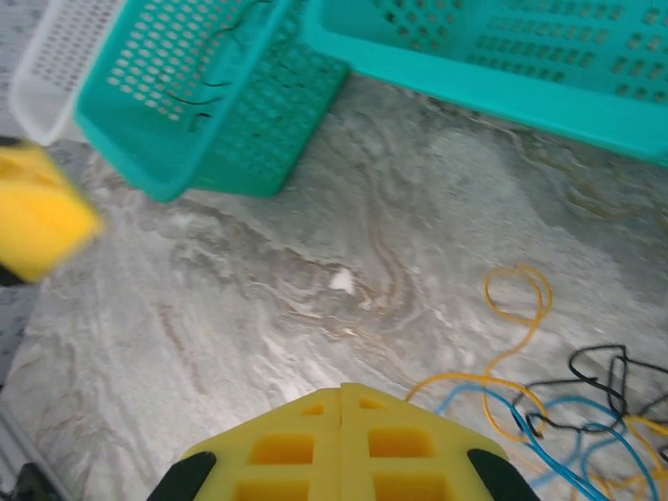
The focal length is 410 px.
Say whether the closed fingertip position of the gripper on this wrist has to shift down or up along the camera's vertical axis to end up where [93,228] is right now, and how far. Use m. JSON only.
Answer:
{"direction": "up", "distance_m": 0.043}

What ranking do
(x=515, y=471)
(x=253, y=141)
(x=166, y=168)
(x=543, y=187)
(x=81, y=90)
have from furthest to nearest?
(x=81, y=90) → (x=166, y=168) → (x=253, y=141) → (x=543, y=187) → (x=515, y=471)

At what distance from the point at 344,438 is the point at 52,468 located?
1.808 ft

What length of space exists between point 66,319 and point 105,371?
13.7 centimetres

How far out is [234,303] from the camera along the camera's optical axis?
1.179 ft

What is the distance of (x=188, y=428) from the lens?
0.352m

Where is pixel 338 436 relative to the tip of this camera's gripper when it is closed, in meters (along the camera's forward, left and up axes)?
(-0.026, 0.001, 0.004)

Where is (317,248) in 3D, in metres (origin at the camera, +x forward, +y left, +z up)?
(0.322, 0.014, 0.002)

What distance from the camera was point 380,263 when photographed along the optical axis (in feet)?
0.941

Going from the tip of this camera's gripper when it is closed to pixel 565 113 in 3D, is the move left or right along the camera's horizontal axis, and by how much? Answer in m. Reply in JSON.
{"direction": "right", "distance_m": 0.078}

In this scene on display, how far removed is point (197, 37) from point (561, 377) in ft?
1.536

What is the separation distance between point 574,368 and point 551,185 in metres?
0.103

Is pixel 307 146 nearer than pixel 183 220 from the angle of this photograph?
Yes

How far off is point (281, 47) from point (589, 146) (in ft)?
0.654

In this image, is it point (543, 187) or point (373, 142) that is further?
point (373, 142)

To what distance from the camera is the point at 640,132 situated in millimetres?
125

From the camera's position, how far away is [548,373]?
0.213 meters

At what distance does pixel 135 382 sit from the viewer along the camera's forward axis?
41.1 centimetres

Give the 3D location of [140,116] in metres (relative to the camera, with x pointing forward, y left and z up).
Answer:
(0.439, 0.211, 0.146)

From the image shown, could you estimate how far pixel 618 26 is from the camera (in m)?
0.233

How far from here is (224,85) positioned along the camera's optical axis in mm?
449

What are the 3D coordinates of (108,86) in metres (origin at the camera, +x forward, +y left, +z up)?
(0.418, 0.235, 0.171)

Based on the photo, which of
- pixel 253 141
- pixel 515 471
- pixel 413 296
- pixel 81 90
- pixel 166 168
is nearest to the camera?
pixel 515 471

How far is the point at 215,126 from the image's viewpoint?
0.842 ft

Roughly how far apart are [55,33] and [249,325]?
552 mm

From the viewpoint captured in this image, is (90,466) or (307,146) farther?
(90,466)

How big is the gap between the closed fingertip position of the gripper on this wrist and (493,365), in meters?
0.164
